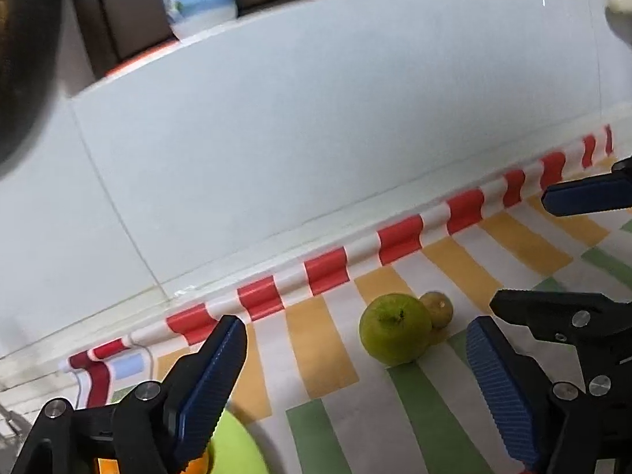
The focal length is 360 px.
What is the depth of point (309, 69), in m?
0.26
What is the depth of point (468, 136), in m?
0.34
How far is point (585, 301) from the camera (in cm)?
10.0
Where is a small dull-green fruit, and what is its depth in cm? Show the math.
Position in the image: (396, 325)
Endpoints: (360, 338), (430, 319)
Size in the image = √((430 − 360)² + (338 − 319)²) = 73 px
Actual size ≈ 4.7 cm
Depth = focal length × actual size ÷ size in the image = 360 × 4.7 ÷ 73 = 23.2 cm
